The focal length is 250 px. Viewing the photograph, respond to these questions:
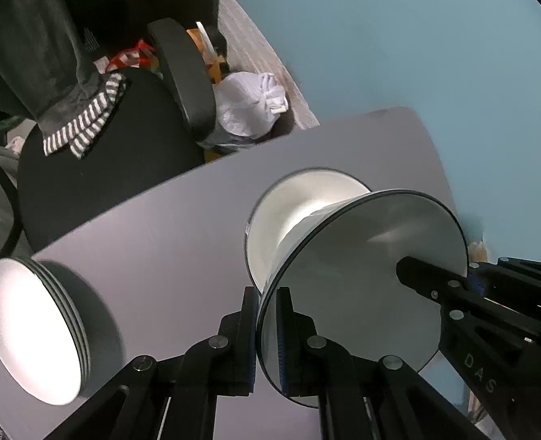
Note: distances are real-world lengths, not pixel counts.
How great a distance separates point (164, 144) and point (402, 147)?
38.8cm

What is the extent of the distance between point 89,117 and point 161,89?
0.161 metres

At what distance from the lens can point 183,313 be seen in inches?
8.08

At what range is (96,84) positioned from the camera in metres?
0.351

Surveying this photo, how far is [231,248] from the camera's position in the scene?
8.60 inches

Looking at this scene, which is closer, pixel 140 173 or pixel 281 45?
pixel 140 173

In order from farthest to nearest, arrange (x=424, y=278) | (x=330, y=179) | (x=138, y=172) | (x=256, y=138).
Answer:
(x=256, y=138) > (x=138, y=172) > (x=330, y=179) > (x=424, y=278)

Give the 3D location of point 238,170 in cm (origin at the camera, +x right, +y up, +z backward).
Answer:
(-2.9, 4.6, -22.6)

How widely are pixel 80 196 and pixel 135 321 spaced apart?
1.100ft

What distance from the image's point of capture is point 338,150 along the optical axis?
9.70 inches

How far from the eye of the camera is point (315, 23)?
0.344 metres

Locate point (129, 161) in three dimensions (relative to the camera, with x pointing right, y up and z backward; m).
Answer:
(-0.262, 0.112, -0.400)

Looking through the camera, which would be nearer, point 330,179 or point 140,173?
point 330,179

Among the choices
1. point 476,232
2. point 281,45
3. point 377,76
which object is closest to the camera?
point 476,232

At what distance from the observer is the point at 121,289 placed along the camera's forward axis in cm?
19.6

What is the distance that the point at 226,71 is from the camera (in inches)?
32.80

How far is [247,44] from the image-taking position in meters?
0.622

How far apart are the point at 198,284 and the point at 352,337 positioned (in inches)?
5.48

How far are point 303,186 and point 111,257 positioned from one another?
0.603 ft

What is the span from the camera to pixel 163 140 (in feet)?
1.352

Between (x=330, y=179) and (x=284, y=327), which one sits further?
(x=330, y=179)

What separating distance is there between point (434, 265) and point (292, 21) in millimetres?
519

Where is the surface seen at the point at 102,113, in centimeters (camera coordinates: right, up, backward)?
(-33.0, 21.4, -37.4)
